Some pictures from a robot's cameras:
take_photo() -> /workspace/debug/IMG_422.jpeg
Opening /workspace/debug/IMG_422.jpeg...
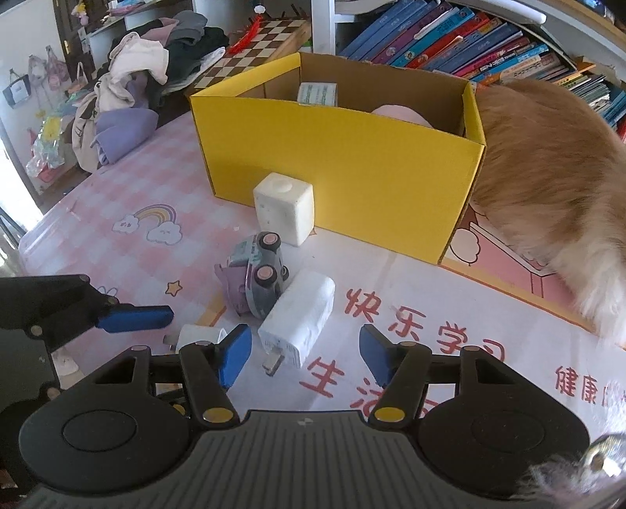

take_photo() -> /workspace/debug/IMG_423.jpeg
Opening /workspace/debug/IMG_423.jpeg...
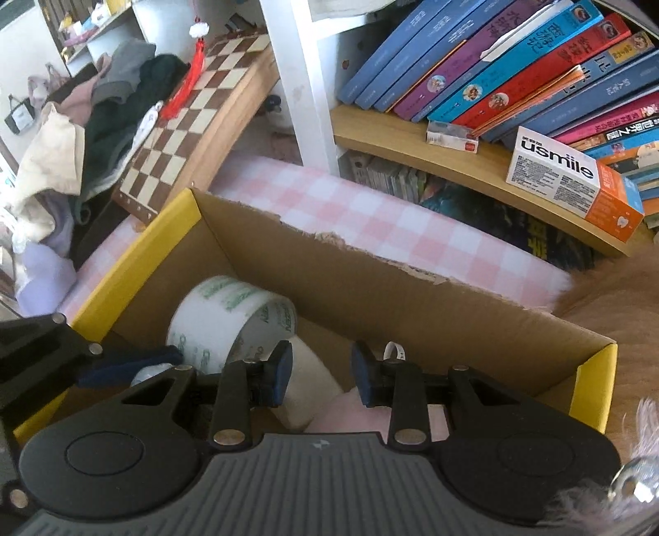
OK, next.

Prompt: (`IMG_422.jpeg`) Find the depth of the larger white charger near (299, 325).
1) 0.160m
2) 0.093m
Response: 1) 0.160m

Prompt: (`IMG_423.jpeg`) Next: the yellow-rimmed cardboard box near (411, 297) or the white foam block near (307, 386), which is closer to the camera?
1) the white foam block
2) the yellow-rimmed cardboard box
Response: 2) the yellow-rimmed cardboard box

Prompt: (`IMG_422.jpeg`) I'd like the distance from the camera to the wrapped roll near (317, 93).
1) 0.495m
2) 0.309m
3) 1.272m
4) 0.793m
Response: 2) 0.309m

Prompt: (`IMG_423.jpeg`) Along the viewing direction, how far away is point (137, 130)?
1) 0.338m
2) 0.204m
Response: 1) 0.338m

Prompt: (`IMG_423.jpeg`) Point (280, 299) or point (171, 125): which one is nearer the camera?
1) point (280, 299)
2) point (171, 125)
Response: 1) point (280, 299)

